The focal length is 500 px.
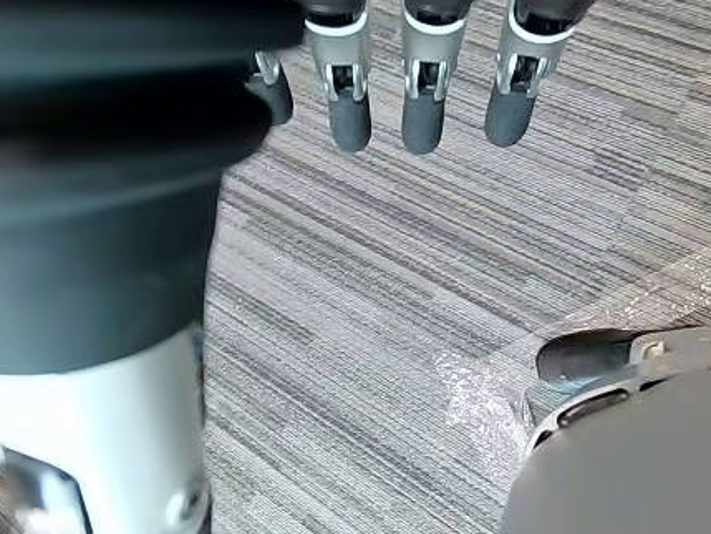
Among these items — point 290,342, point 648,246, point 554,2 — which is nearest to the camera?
point 554,2

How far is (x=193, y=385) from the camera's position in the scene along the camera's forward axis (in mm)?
73

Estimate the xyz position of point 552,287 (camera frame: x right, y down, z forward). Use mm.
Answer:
(229, 24, 565)

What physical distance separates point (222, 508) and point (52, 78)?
73.7 centimetres

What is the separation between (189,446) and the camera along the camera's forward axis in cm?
7.6

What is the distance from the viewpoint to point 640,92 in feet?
1.84

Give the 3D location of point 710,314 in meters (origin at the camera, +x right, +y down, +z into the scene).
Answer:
(0.384, 0.051, 0.515)

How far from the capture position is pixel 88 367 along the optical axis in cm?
6.3

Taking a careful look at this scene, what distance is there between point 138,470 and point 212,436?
2.263ft

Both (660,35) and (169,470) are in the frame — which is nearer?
(169,470)

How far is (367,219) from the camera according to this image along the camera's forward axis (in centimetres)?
65.9

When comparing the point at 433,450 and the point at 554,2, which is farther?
the point at 433,450

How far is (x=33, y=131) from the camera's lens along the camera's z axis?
0.05 m

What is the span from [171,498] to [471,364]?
549 mm

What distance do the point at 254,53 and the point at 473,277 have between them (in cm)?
56.0

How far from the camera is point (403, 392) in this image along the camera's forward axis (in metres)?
0.62

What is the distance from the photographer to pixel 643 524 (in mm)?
171

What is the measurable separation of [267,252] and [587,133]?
44.1 cm

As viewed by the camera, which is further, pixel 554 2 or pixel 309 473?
pixel 309 473

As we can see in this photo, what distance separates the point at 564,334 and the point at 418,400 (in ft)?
0.62

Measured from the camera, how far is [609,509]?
0.18 m

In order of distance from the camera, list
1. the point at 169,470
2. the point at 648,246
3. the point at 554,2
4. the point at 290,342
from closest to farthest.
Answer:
the point at 169,470, the point at 554,2, the point at 648,246, the point at 290,342

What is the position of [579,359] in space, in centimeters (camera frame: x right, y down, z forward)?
(24.2, 10.0, 52.6)
